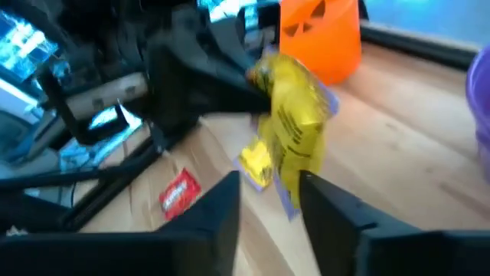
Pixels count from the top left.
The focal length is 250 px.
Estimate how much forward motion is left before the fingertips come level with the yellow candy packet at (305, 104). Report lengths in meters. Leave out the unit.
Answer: 0.007
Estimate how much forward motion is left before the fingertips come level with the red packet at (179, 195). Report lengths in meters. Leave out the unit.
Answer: 0.278
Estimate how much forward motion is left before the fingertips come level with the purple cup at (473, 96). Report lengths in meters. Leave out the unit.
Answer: 0.082
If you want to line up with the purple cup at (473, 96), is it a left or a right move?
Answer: right
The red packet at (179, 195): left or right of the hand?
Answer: left
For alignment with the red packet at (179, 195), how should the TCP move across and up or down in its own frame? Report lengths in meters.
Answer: left by 0.135, then down by 0.191
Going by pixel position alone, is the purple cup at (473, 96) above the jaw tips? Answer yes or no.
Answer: Yes
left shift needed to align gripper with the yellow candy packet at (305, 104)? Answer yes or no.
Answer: No
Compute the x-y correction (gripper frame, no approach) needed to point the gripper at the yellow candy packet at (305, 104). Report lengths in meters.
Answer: right by 0.013, then up by 0.032
